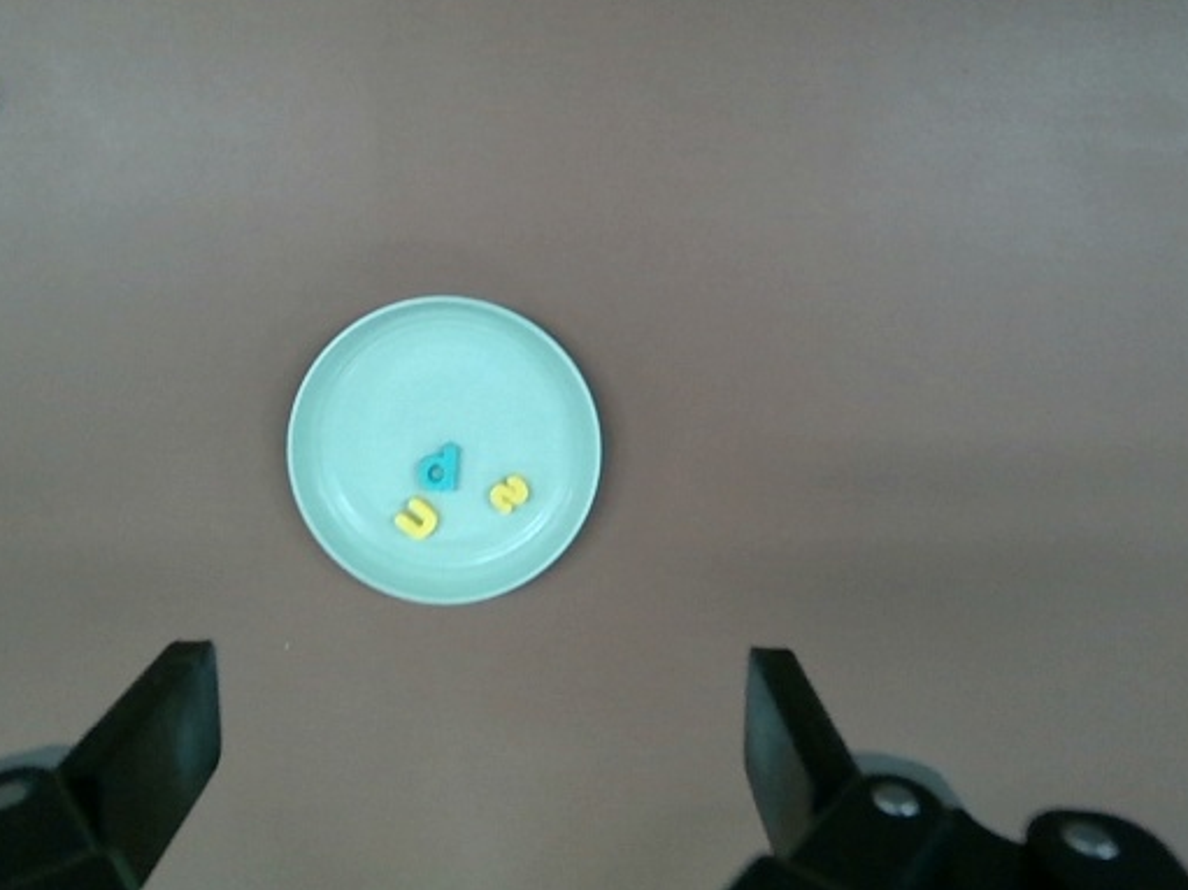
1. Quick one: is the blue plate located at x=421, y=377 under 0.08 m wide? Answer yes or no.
no
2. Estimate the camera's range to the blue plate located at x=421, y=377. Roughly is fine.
about 58 cm
